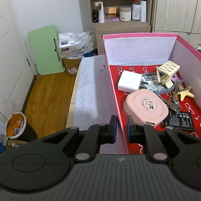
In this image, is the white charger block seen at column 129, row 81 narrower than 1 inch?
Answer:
No.
